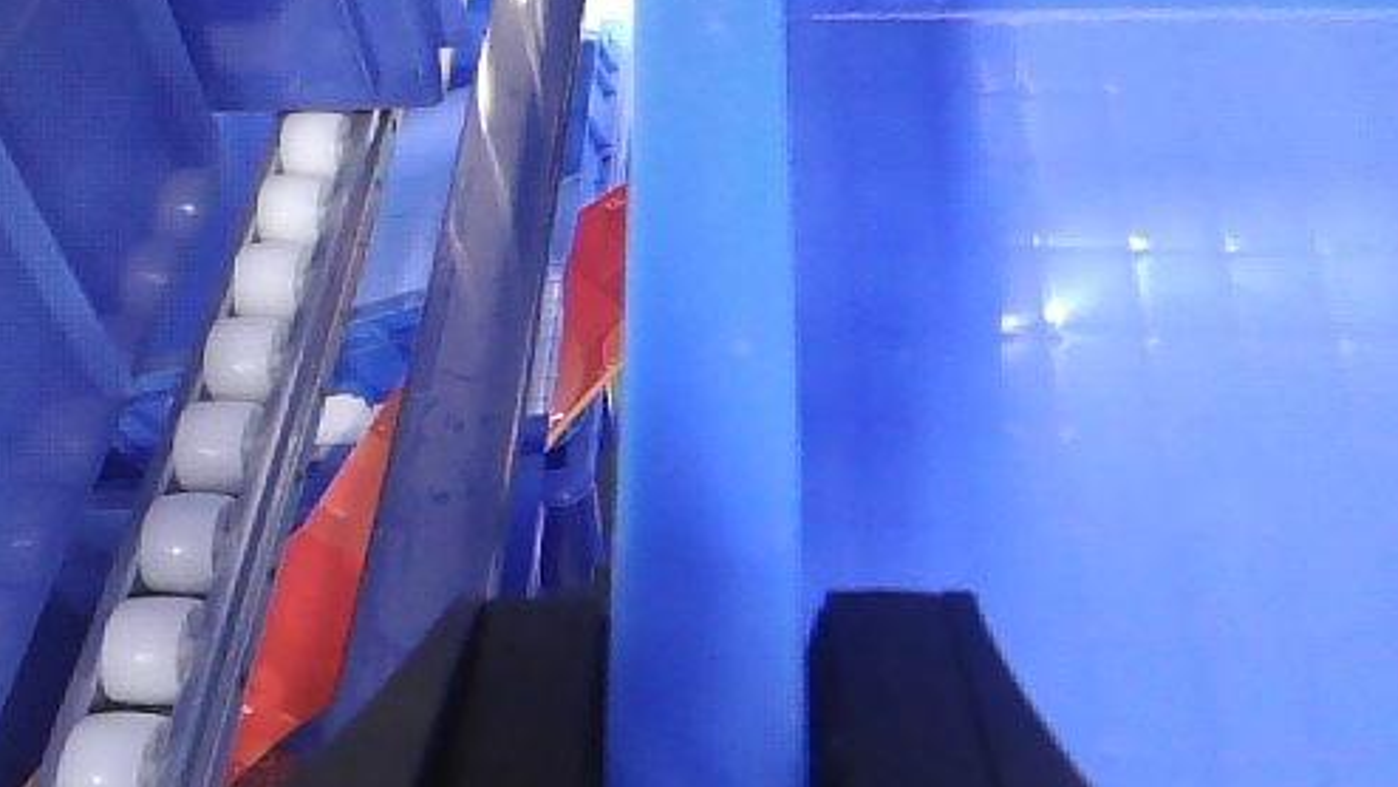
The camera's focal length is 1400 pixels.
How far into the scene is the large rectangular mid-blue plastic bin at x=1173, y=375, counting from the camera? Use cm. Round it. 30 cm
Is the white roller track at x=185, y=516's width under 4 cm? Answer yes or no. yes
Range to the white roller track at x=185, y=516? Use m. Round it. 0.43 m
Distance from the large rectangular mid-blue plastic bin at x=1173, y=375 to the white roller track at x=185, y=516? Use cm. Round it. 29 cm
